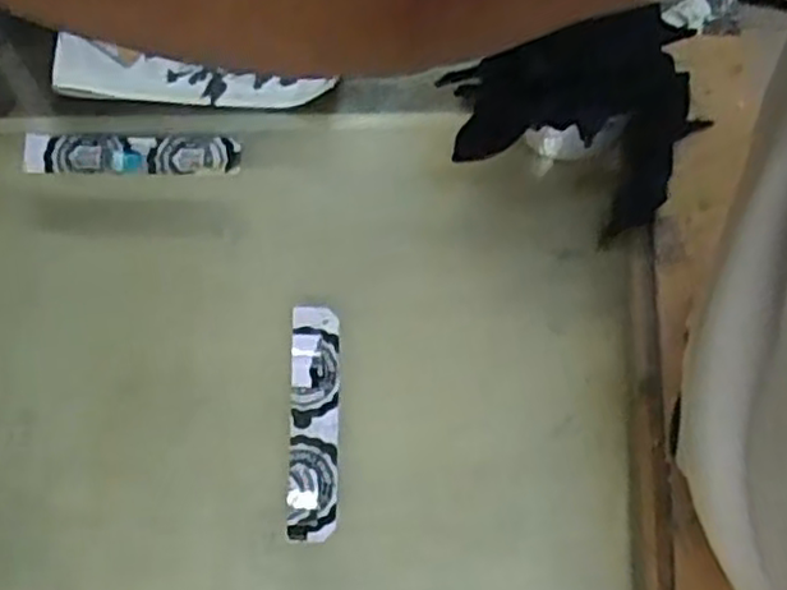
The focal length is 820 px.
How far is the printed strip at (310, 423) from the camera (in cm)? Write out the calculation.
Opposite edges: (316, 305), (311, 543)
Actual span ~ 15.8 cm
Span in pixels = sqrt((316 - 311)**2 + (543 - 305)**2) = 238 px
Depth = focal length * actual span / span in pixels = 820 * 15.8 / 238 = 54.4 cm
